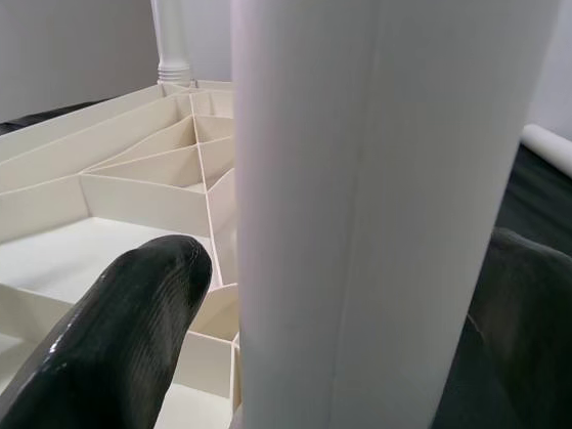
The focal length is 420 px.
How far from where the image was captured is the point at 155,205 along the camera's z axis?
0.285 meters

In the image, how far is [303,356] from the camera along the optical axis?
0.060m

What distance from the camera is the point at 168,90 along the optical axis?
0.543 metres

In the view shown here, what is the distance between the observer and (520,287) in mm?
72

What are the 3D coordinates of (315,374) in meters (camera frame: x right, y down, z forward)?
(0.004, 0.024, 0.061)

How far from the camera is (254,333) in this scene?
65 millimetres

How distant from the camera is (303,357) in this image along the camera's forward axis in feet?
0.198

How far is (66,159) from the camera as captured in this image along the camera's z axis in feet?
1.180

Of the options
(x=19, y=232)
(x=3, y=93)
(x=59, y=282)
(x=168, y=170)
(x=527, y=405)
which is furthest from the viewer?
(x=3, y=93)

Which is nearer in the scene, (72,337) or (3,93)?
(72,337)

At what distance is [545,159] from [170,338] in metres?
0.403

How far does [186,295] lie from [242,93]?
47mm

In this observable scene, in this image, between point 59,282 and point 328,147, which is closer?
point 328,147

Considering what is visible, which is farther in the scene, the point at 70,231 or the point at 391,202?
the point at 70,231

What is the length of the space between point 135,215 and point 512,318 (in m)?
0.265

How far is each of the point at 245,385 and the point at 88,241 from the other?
0.237 meters

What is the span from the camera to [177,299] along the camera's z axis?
7.8 cm

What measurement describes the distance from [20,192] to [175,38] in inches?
13.14

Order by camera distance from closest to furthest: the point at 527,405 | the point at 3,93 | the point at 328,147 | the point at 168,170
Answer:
the point at 328,147 → the point at 527,405 → the point at 168,170 → the point at 3,93

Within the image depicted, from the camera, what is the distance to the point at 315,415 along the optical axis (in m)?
0.065

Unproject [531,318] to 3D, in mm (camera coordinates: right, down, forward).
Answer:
(42, 18, 69)

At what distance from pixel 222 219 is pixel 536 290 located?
0.220m

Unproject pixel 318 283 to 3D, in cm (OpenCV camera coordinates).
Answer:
(0.4, 0.9, 5.4)
